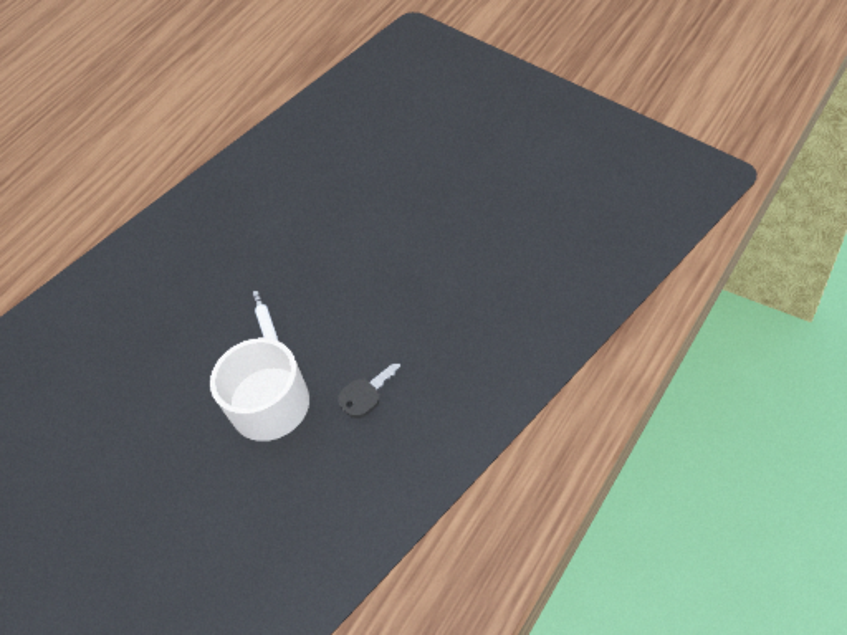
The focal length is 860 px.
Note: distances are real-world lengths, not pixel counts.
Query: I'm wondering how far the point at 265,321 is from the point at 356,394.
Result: 75 mm
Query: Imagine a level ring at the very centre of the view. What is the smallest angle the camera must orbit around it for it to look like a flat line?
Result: 53 deg
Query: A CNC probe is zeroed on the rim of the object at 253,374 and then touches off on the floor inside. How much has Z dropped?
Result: 25 mm
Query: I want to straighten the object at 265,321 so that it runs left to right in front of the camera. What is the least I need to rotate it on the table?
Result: 69 deg
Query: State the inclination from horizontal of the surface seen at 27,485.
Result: 0 deg
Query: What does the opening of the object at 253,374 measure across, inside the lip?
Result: 40 mm
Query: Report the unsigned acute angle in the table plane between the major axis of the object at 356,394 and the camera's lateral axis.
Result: 41 deg
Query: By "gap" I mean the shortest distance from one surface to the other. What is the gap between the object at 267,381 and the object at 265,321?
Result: 12 mm
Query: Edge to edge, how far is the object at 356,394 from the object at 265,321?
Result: 49 mm
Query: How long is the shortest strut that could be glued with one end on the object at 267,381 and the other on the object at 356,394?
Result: 17 mm
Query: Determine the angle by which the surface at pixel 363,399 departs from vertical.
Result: 89 deg
